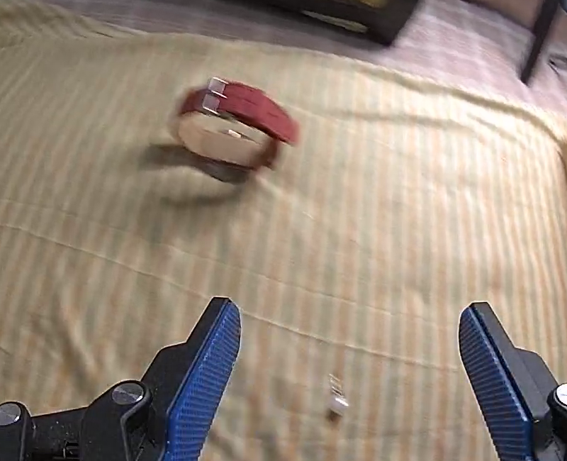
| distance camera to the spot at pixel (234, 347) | 4.7 inches |
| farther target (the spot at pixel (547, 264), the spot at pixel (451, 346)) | The spot at pixel (547, 264) |
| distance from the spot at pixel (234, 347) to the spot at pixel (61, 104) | 7.7 inches |
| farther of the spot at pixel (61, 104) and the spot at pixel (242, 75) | The spot at pixel (242, 75) |
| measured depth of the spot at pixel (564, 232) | 10.5 inches |
